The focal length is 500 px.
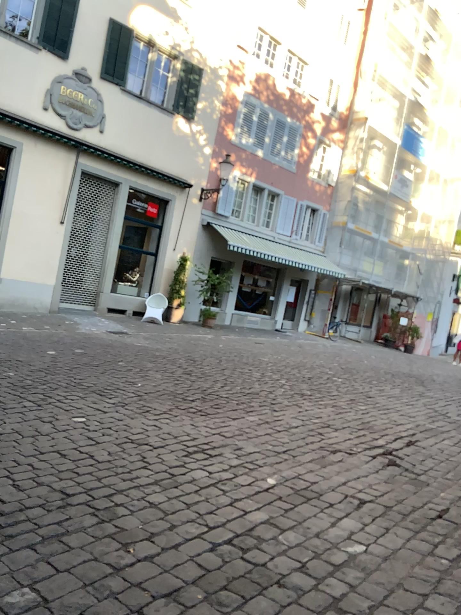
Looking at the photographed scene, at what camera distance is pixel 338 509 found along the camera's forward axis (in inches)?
119

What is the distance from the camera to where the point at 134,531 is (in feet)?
8.22

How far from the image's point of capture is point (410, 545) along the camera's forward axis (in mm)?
2641

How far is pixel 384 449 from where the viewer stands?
4461mm

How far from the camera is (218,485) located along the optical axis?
3221 mm

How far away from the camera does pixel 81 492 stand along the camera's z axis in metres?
2.90

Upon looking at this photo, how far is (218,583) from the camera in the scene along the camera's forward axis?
2141mm

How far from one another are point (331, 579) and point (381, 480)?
1.51 metres

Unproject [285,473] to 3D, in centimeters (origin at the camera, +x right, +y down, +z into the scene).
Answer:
(40, 122, 356)

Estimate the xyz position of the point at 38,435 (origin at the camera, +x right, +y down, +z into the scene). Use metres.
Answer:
(-1.46, 1.02, 3.86)

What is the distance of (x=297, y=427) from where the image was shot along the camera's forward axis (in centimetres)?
487

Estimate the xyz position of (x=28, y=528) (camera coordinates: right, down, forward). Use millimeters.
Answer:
(-965, 1093, 2422)

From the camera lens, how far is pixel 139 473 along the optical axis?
3289 mm

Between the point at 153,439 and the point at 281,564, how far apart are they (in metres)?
1.91
